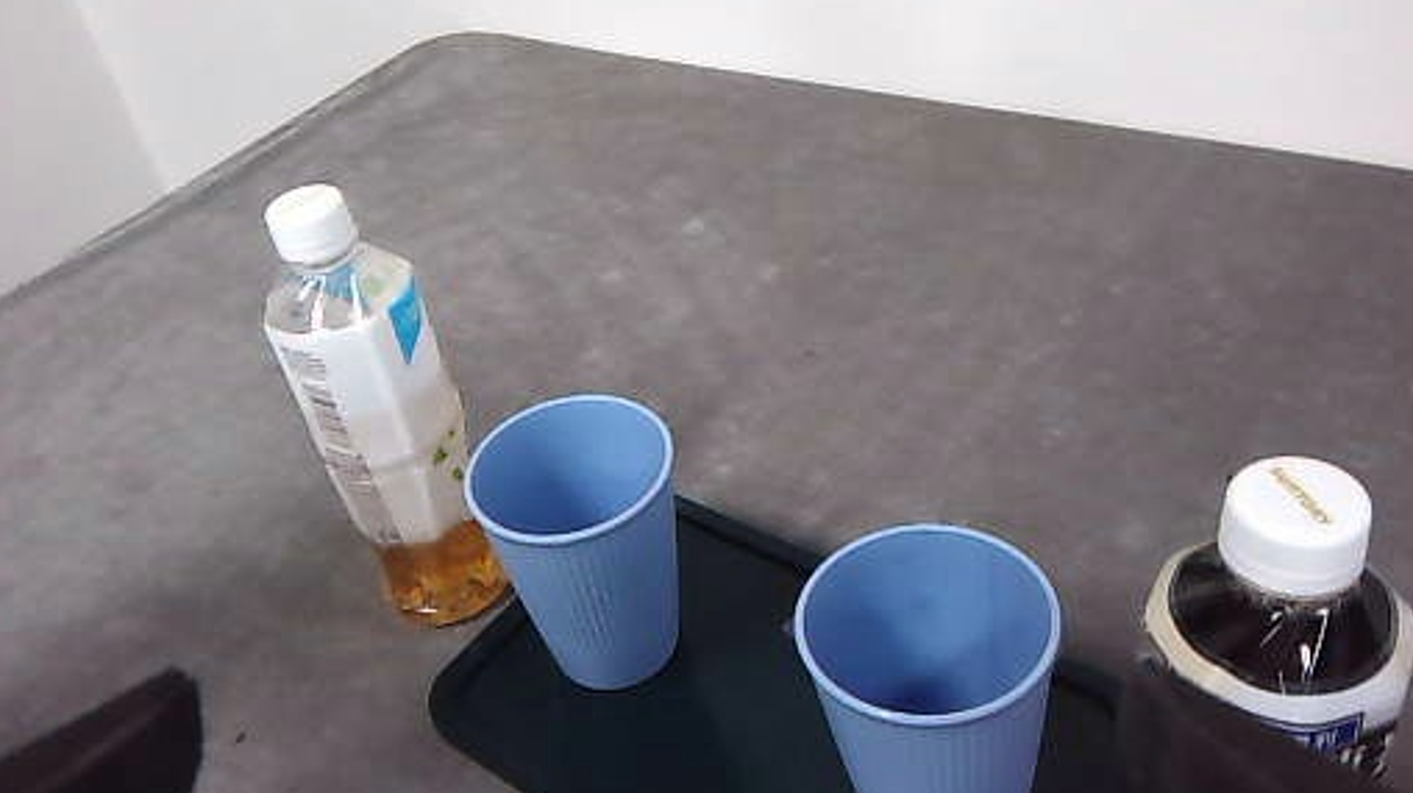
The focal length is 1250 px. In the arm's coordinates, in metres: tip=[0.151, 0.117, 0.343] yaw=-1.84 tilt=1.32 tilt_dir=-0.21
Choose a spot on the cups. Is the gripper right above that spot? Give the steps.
Cups: at (579, 535)
Spot straight below the gripper: below the picture
Offset right in the picture ≈ -0.074 m
Offset up in the picture ≈ 0.265 m
Picture right, in the arm's axes = (cos(yaw), sin(yaw)) = (cos(-1.84), sin(-1.84)) = (-0.266, -0.964)
Picture up, in the arm's axes = (-sin(yaw), cos(yaw)) = (0.964, -0.266)
Move = offset right · picture right + offset up · picture up = -0.074 · (-0.266, -0.964) + 0.265 · (0.964, -0.266) = (0.275, 0.001) m
Target = tip + move = (0.151, 0.117) + (0.275, 0.001) = (0.426, 0.118) m
Distance to move = √(0.275² + 0.001²) = 0.275 m
Lined up (within 0.02 m)? 0.275 ≥ 0.02, so no
